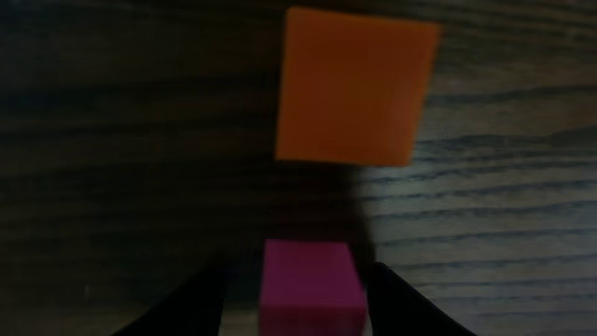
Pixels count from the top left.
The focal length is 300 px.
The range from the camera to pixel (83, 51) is 73 mm.
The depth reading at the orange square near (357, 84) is 52 mm.
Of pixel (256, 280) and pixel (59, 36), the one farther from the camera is pixel (256, 280).
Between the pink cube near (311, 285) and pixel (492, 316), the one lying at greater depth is pixel (492, 316).
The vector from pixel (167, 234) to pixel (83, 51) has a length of 54 mm.
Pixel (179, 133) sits 81 mm from the camera.
